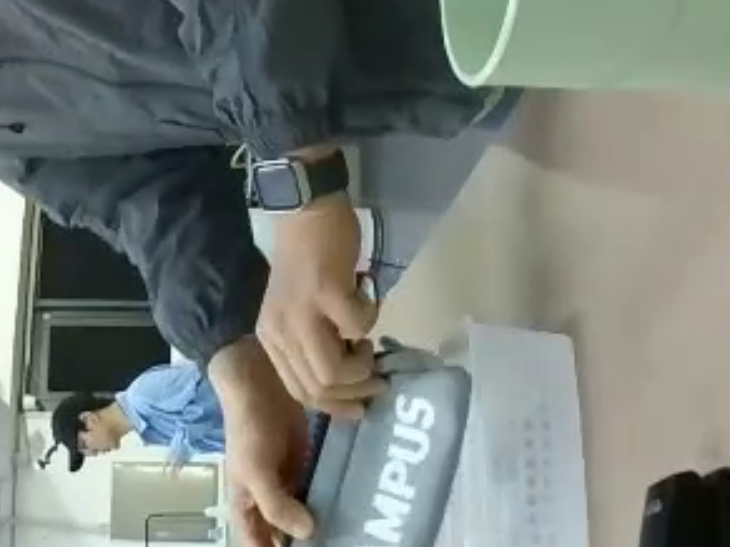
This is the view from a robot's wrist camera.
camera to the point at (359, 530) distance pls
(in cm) About 56.2 centimeters
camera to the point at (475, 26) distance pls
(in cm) About 31.5 centimeters
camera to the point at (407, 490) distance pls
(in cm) About 55.5 centimeters
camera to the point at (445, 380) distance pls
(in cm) About 55.3 centimeters
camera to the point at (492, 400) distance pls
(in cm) About 55.4 centimeters
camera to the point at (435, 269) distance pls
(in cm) About 95.0 centimeters
